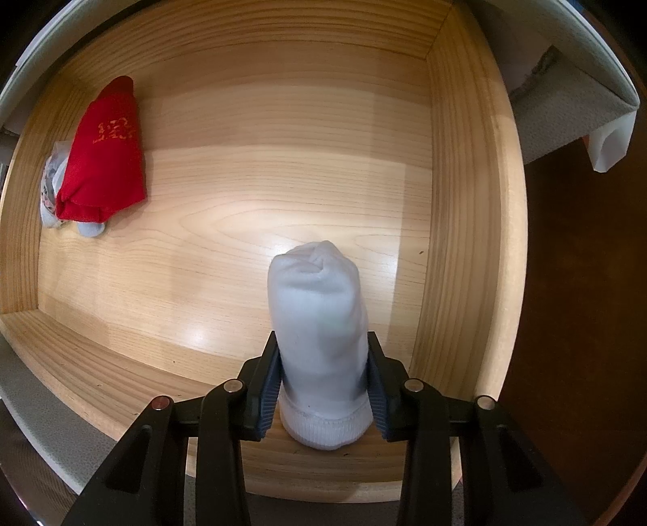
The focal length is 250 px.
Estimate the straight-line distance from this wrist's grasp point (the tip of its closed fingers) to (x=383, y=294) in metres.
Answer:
0.054

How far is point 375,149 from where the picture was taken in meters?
0.151

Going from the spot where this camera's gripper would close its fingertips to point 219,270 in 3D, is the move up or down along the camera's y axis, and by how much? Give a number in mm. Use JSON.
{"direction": "up", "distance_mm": 39}

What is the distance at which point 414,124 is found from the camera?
0.495 ft

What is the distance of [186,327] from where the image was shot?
0.155 metres

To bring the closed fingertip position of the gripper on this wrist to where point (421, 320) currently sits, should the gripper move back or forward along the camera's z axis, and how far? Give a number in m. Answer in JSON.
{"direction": "forward", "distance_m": 0.030}

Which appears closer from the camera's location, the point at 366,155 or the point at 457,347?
the point at 457,347

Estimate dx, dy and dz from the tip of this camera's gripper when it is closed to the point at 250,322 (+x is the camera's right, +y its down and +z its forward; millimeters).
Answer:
(-48, -5, 27)

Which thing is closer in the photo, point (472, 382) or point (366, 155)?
point (472, 382)

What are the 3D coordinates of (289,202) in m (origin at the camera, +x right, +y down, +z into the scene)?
(-0.021, -0.045, 0.152)

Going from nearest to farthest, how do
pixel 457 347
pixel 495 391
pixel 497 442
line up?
1. pixel 497 442
2. pixel 495 391
3. pixel 457 347

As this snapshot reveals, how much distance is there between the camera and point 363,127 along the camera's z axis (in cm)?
15.0

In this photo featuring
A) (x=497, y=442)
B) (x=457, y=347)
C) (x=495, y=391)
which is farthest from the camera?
(x=457, y=347)

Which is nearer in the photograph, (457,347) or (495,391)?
(495,391)

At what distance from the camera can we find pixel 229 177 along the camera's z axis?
0.149 m

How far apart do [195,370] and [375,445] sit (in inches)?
5.27

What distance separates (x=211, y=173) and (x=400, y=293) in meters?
0.152

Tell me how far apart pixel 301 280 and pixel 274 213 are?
7.4 centimetres

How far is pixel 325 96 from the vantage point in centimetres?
14.7

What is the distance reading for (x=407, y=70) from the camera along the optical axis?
146 mm

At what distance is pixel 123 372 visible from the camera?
0.464ft

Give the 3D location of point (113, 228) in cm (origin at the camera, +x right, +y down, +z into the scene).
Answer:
(-16.9, -3.7, 14.7)

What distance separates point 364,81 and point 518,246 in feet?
0.529

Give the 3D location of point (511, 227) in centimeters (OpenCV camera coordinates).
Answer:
(7.4, -1.9, 7.5)

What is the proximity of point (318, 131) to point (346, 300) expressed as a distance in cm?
12.0

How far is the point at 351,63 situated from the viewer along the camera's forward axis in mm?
144

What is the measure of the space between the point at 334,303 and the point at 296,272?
0.019 metres
